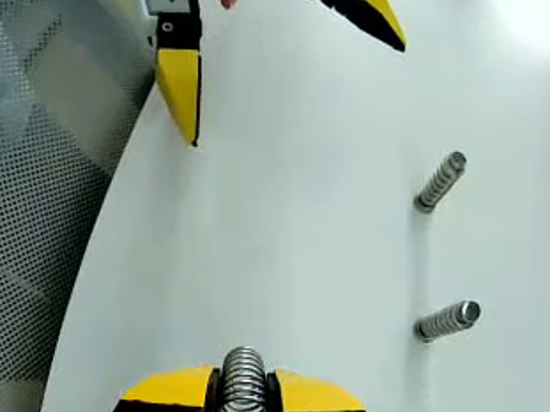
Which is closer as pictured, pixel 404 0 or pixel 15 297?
pixel 15 297

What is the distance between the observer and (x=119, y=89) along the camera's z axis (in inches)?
11.64

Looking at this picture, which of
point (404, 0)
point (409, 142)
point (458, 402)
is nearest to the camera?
point (458, 402)

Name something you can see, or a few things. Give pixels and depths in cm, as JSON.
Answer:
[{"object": "spring", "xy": [243, 379], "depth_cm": 11.0}]

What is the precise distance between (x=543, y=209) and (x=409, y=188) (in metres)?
0.136

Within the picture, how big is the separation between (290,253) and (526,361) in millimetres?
192

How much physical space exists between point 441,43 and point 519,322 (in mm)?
289

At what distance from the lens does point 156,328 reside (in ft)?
0.690

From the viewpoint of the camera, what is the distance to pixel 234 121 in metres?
0.284

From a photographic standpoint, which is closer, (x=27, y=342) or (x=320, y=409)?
(x=320, y=409)

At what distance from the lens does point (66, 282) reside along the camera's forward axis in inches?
9.83

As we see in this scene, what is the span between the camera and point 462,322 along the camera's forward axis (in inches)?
6.70

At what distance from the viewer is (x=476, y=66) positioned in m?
0.340

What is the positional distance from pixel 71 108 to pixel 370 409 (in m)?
0.301

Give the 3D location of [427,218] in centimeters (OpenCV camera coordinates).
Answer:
(11.0, 1.0, 25.5)

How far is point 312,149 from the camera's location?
276mm

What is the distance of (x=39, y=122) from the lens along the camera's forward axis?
23.4 cm

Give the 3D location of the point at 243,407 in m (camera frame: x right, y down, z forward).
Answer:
(-0.008, 0.059, 0.098)
